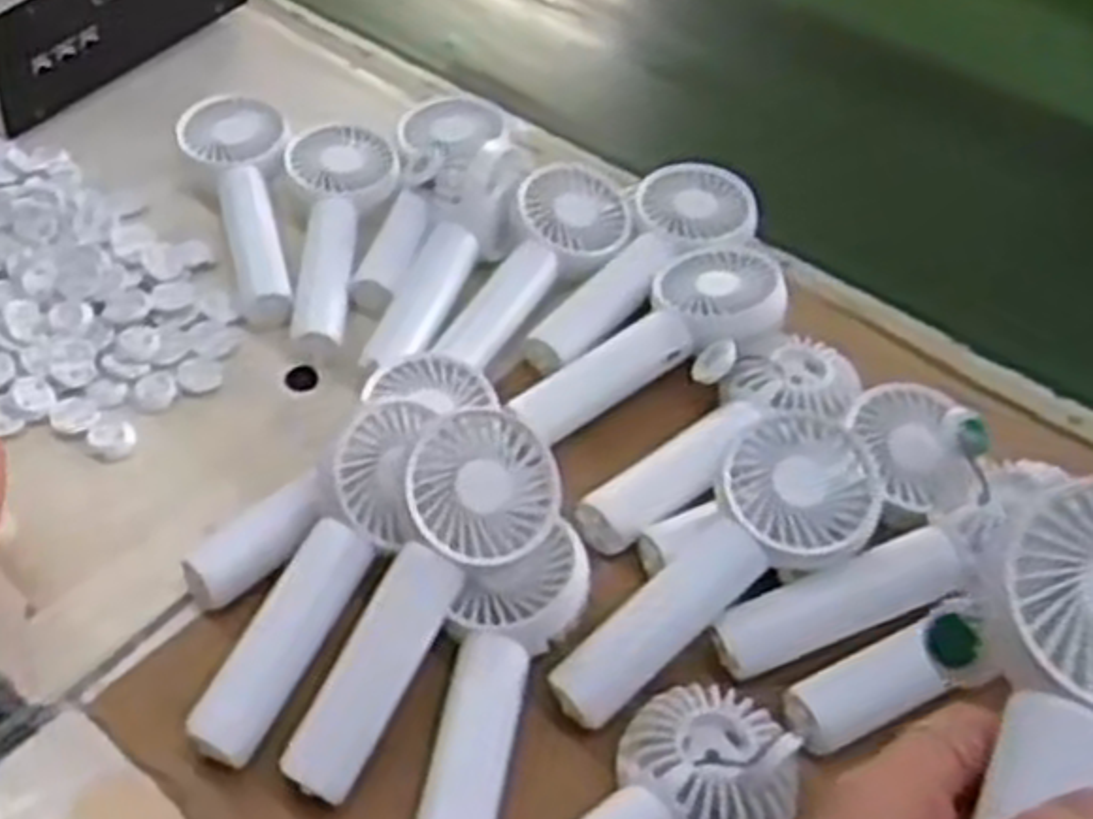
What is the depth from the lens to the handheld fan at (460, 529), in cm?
49.7
